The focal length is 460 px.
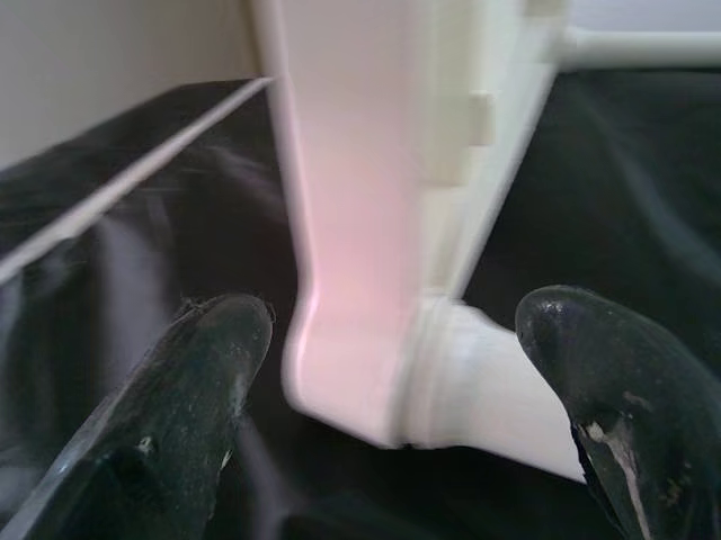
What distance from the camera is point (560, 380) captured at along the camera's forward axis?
8.6 cm

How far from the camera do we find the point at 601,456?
0.07 m

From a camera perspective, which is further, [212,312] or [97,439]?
[212,312]

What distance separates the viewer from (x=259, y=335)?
9.3 centimetres

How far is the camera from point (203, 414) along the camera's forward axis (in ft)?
0.23

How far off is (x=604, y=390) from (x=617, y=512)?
1.8cm

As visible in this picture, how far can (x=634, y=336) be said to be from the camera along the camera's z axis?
68 millimetres

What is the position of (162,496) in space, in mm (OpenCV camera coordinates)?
(-27, 32, 61)

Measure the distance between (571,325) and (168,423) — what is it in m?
0.07

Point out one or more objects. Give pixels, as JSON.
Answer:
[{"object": "round white rail", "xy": [496, 394]}]

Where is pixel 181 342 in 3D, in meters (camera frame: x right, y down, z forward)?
(-0.028, 0.013, 0.072)

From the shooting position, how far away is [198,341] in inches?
2.87

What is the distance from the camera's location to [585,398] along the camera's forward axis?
3.04 inches

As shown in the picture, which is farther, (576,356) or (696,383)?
(576,356)

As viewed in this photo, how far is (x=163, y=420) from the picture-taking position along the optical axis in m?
0.06
